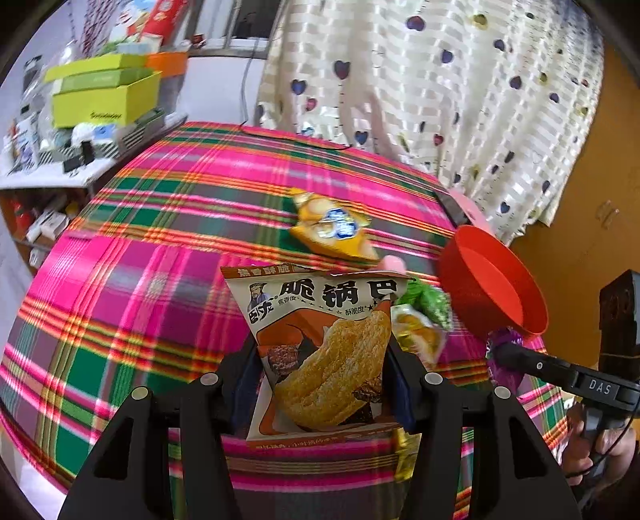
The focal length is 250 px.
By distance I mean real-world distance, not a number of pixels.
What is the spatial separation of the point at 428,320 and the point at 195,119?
866 mm

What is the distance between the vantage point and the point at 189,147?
400 millimetres

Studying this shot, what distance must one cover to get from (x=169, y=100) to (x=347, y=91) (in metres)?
0.55

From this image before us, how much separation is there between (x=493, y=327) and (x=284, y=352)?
0.27 m

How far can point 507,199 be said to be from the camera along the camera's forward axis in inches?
29.59

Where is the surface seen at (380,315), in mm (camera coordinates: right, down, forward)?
(24, 18, 92)

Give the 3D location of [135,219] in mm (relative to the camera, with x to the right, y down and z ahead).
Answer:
(-226, -62, 239)

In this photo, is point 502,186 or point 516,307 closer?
point 516,307

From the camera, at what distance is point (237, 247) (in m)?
0.26

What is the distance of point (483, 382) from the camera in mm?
215

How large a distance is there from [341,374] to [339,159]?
1.745ft

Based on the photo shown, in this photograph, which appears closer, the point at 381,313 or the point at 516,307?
the point at 381,313

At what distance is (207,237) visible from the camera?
0.828ft

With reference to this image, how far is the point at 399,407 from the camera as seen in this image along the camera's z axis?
0.08 m

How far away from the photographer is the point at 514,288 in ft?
1.17

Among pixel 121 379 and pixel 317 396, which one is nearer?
pixel 317 396

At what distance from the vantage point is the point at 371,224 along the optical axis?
362 millimetres
